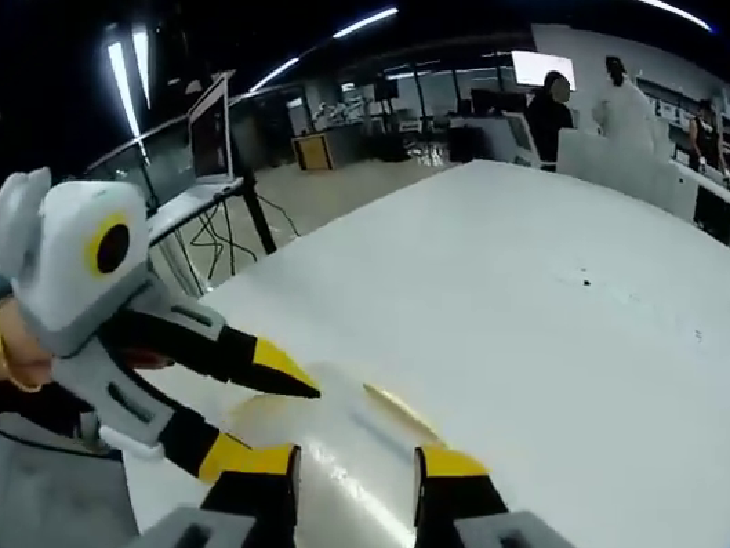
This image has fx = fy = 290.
the container at (x=352, y=486) distance from lens:
0.18 meters
shallower of the spot at (x=349, y=69) and the spot at (x=567, y=349):
the spot at (x=567, y=349)
Distance (the container at (x=352, y=486), the spot at (x=180, y=329)):
0.17 meters
the spot at (x=427, y=105) camera depth:
3.92 meters
the spot at (x=180, y=329) camera distance:
0.14 meters
range the spot at (x=323, y=144) to the spot at (x=502, y=269):
4.20 meters
the spot at (x=323, y=144) observed depth:
4.01 meters
